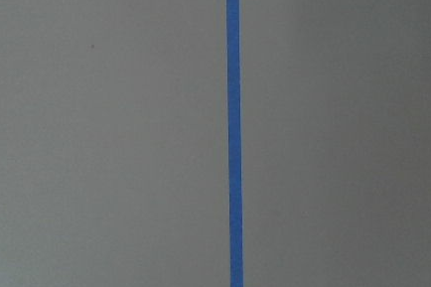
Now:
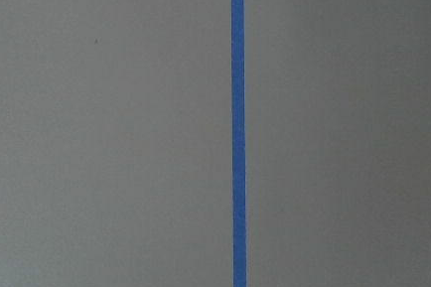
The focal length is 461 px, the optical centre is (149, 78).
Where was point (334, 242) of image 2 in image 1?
[330, 245]
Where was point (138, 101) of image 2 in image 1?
[135, 106]
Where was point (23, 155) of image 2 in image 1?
[21, 159]
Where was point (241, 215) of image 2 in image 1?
[238, 219]
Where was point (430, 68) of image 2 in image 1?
[425, 71]
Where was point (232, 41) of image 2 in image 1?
[228, 45]
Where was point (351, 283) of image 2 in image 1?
[347, 286]
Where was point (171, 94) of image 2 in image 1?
[167, 99]
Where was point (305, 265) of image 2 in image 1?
[302, 268]
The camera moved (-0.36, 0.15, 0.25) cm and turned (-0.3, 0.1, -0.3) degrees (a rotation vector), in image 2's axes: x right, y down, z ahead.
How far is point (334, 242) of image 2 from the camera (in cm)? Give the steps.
Match in image 1: (330, 245)
Lens distortion: small
Without the rotation = (330, 245) rotated by (0.3, -0.1, 0.3) degrees = (328, 243)
Shift in x = 328 - 334 = -6 px, too small to triangulate
Depth by eye ≈ 36.1 cm
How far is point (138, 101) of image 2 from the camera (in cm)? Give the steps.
Match in image 1: (135, 106)
Lens distortion: small
Without the rotation = (135, 106) rotated by (0.3, -0.1, 0.3) degrees = (134, 104)
Shift in x = 134 - 138 = -4 px, too small to triangulate
Depth by eye ≈ 36.1 cm
